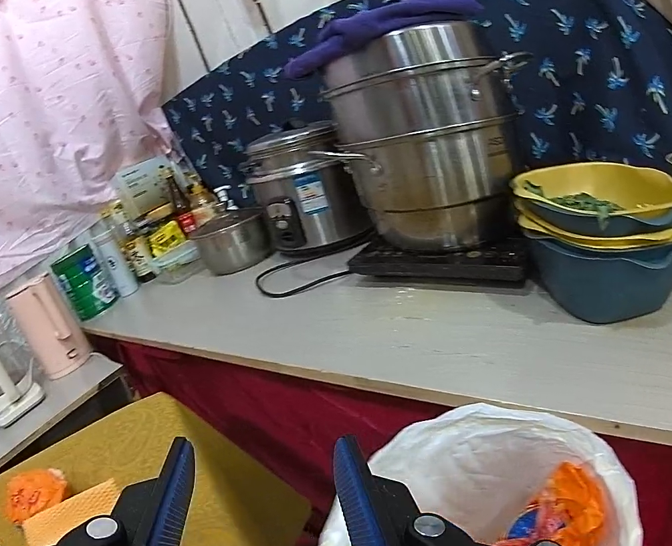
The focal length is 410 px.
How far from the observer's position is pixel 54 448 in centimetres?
48.8

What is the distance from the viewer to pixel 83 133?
104.0 cm

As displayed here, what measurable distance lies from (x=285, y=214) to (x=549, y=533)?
27.37 inches

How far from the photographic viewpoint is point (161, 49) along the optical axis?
116.7 centimetres

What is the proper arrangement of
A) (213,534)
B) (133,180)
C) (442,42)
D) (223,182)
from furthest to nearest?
(223,182), (133,180), (442,42), (213,534)

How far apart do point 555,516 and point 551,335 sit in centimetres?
19.9

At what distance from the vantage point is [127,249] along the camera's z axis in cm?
107.4

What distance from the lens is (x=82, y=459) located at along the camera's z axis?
0.449m

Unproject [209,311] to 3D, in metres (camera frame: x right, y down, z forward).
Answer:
(-0.233, 0.069, 0.741)

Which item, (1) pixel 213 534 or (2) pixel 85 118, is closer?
(1) pixel 213 534

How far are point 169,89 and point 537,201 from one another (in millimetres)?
1274

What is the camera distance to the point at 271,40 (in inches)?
36.43

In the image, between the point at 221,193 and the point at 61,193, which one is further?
the point at 221,193

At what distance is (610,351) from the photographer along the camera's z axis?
0.363 meters

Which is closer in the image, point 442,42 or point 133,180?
point 442,42

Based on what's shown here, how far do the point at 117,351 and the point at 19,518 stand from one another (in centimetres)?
68.5

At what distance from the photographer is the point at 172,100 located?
120.2 cm

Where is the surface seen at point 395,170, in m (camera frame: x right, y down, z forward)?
(0.082, -0.138, 0.542)

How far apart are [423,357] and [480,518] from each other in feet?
0.623

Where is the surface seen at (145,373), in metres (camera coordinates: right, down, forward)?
(-0.479, 0.248, 0.945)

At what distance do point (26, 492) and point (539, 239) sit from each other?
27.00 inches

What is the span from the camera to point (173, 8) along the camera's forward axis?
1128 millimetres

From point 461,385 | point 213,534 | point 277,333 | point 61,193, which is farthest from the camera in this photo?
point 61,193
